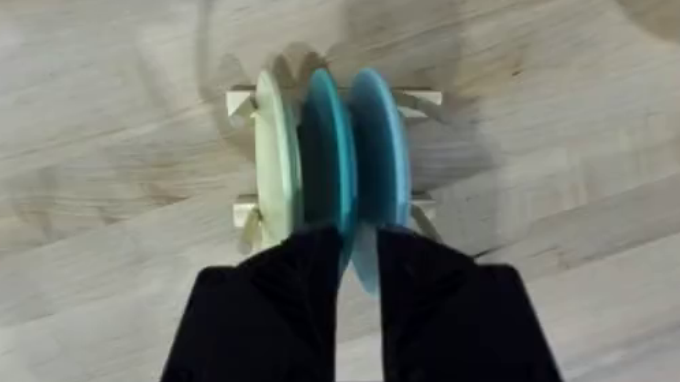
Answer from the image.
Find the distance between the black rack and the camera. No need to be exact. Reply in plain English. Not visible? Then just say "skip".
skip

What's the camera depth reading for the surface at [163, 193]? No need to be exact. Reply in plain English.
Close to 317 mm.

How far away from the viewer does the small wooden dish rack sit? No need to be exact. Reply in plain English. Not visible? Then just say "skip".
It's 300 mm away.

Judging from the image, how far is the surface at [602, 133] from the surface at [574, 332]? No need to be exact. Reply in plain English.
I'd say 152 mm.

